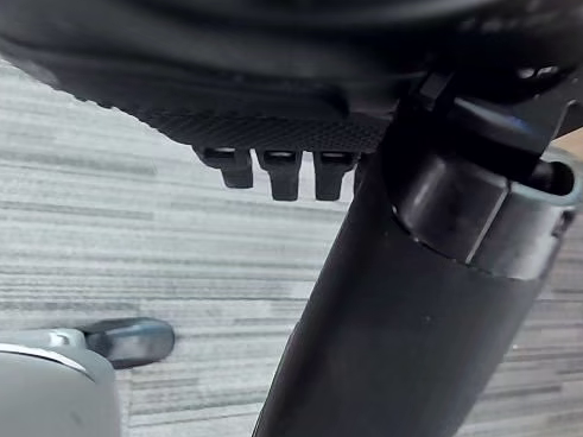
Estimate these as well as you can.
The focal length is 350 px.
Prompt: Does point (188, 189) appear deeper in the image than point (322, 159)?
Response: yep

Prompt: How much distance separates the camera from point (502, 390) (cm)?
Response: Roughly 70.0 centimeters from the viewpoint.

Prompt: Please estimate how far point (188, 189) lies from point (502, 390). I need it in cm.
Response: 76.0 centimeters

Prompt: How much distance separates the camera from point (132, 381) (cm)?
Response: Around 55.9 centimeters.

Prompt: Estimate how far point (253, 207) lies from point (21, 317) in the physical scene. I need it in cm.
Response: They're about 36.6 centimeters apart.

